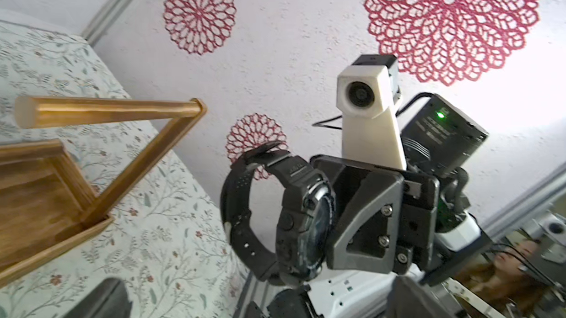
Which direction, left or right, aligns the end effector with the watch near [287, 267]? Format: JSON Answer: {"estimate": "right"}
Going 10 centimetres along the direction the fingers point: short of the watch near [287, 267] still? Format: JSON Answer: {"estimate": false}
